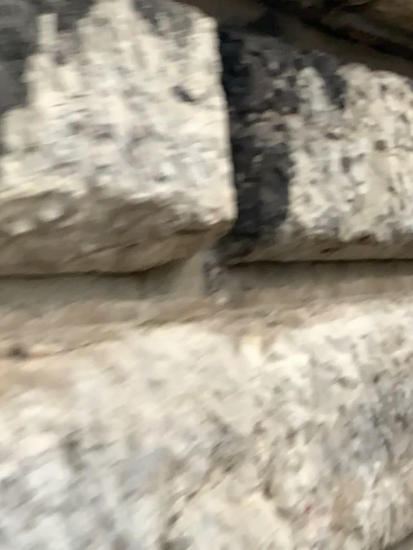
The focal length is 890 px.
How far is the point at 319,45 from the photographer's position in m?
1.47

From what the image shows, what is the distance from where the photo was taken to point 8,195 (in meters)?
0.82

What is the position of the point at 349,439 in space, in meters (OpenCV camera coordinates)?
(0.20, 0.23, 1.27)

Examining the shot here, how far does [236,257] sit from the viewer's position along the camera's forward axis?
4.03 ft

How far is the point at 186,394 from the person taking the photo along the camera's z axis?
99 centimetres

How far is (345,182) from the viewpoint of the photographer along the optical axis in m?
1.37

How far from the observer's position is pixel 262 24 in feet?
4.59

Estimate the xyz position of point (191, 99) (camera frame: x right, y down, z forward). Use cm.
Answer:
(-2, -21, 106)

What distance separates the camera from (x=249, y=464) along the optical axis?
42.1 inches

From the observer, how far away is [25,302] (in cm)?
94

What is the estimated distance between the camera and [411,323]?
148 cm

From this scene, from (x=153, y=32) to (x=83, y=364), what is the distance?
1.27 ft

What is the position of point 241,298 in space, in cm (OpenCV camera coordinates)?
(5, 3, 123)
